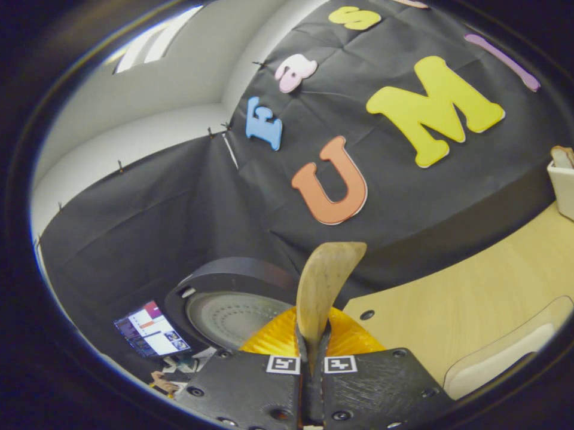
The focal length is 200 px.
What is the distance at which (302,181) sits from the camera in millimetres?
827

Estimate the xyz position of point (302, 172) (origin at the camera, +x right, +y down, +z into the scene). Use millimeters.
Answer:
(64, -203, 816)

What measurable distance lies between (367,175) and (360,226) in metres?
0.214

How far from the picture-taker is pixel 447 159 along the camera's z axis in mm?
406

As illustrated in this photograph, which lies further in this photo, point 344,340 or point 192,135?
point 192,135

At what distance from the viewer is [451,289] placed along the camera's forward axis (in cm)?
36.6

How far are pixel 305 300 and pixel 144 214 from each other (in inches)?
52.96

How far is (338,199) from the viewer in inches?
28.92

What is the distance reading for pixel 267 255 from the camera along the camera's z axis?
1.047 m

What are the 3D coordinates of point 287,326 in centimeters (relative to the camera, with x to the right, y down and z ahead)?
(-0.1, 7.2, 9.7)

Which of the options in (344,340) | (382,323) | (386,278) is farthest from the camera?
(386,278)

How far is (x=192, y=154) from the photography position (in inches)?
44.08

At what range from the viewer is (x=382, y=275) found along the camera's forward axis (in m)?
0.708

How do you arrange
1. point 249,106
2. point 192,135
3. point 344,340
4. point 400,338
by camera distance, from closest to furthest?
1. point 344,340
2. point 400,338
3. point 249,106
4. point 192,135

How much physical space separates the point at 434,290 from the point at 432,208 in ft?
0.956

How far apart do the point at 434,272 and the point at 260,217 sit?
88.6cm

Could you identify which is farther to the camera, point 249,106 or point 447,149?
point 249,106

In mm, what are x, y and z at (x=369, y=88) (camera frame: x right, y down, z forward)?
(247, -482, 480)

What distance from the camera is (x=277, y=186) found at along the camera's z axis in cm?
96.7

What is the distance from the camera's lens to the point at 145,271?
0.999m

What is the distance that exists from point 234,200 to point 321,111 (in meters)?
0.675

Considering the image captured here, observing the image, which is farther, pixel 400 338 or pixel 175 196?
pixel 175 196

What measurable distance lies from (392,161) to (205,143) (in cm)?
113.1
